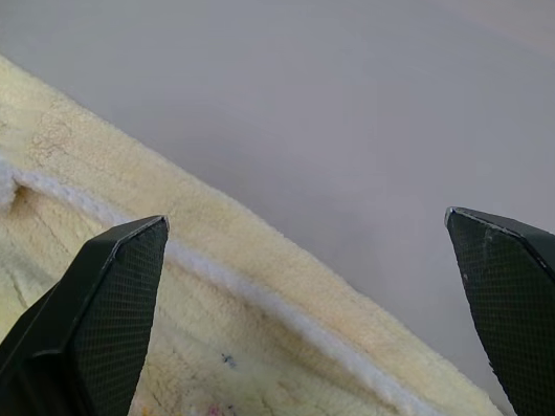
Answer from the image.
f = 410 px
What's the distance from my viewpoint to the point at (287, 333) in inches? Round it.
6
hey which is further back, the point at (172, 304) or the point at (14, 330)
point at (172, 304)
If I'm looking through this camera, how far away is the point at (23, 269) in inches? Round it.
6
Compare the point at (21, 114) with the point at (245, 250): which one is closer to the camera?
point at (245, 250)
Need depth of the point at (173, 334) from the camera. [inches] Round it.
6
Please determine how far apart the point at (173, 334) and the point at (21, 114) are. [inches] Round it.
6
